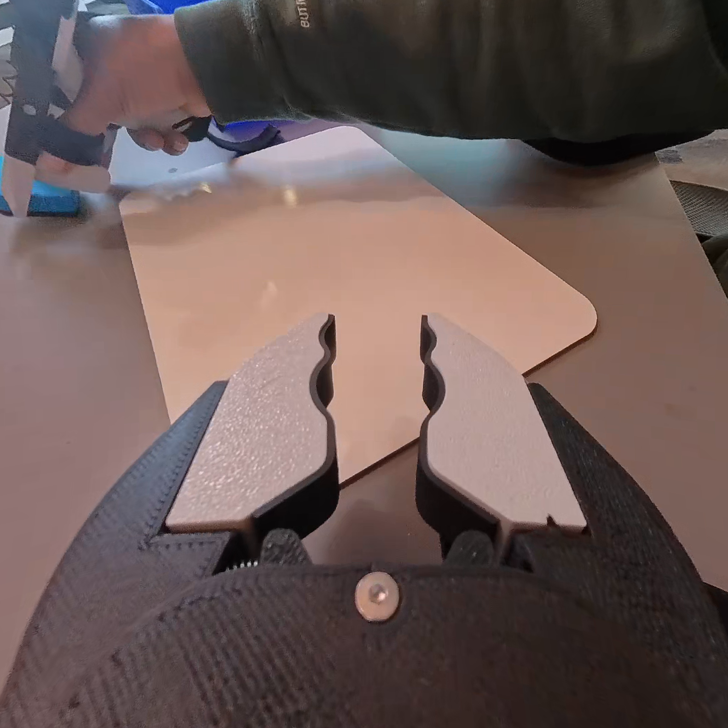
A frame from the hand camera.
Quick one: depth of pixel (197, 515), in mm? A rough figure will do.

66 mm

Camera distance of the dark green sleeve seen at (464, 44), in mm? A rough figure will do.

217 mm

What's the distance from my viewpoint to the blue eraser seen at (52, 202), in mm? A rough figure will do.

301 mm

Estimate how far from the lens the whiteboard seen at (368, 255) is. In mm, please. A rough figure will do.

251 mm

What is the depth value of the desk seen at (33, 355), in mm? A rough figure will do.

228 mm

